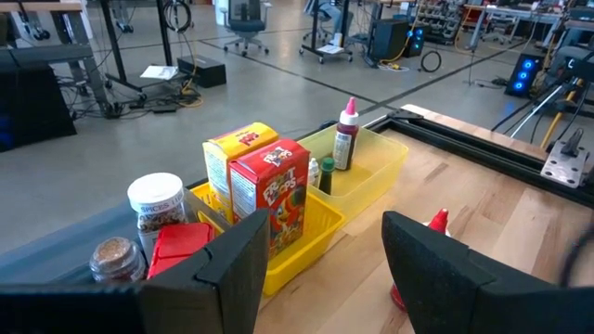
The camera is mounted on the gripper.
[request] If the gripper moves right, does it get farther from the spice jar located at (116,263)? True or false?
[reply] True
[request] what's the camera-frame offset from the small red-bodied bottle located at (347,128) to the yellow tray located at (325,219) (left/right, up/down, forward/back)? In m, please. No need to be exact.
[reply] 0.04 left, 0.12 down and 0.12 back
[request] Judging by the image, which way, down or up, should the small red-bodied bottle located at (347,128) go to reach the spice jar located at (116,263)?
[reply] down
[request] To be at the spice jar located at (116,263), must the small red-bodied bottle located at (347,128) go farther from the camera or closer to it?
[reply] closer
